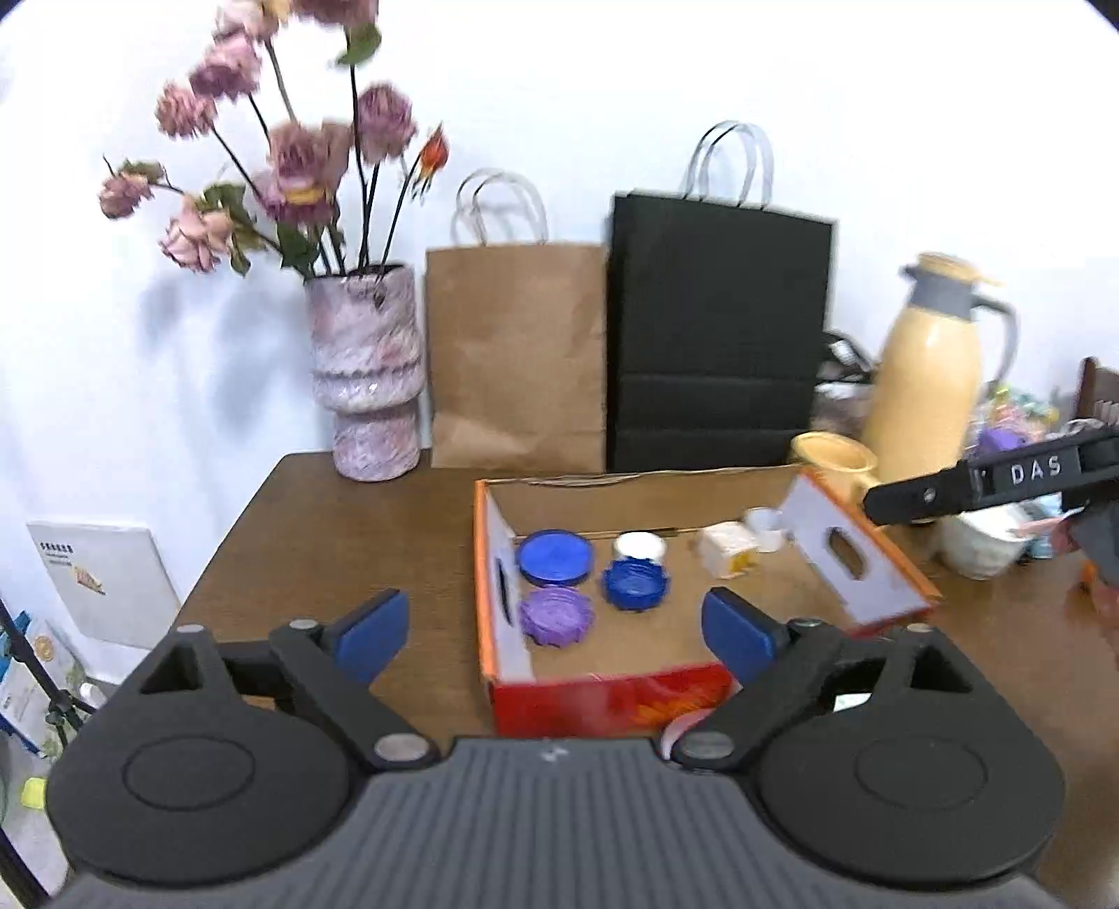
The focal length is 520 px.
1. How broad is the blue lid seen at (635, 585) (mm)?
Best guess: 52 millimetres.
2. Camera-to-blue lid seen at (635, 585) range (mm)?
Roughly 408 millimetres.
